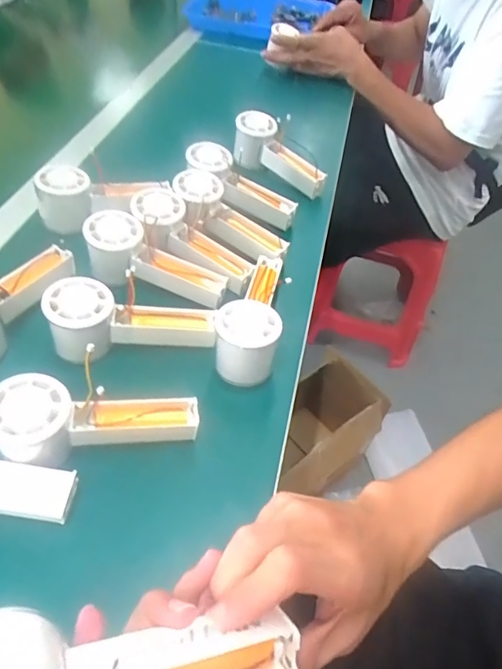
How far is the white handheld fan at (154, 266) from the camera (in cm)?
48.0
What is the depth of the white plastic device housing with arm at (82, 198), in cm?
54.6
